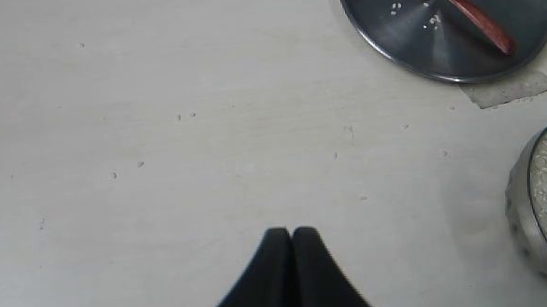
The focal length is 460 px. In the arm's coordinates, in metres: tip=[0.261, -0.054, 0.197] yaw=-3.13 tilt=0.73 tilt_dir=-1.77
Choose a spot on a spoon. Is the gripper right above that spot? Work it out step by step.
Spoon: at (481, 20)
Going straight down, the gripper lands at: (231, 292)
Error right in the picture ≈ 0.213 m
Error up in the picture ≈ 0.235 m
Picture right, in the arm's axes = (cos(yaw), sin(yaw)) = (cos(-3.13), sin(-3.13)) = (-1.000, -0.012)
Picture up, in the arm's axes = (-sin(yaw), cos(yaw)) = (0.012, -1.000)
Move = error right × picture right + error up × picture up = 0.213 × (-1.000, -0.012) + 0.235 × (0.012, -1.000) = (-0.210, -0.238) m
New position = tip + move = (0.261, -0.054) + (-0.210, -0.238) = (0.051, -0.292) m
Distance to move = √((-0.210)² + (-0.238)²) = 0.317 m
Lined up (within 0.02 m)? 0.317 ≥ 0.02, so no
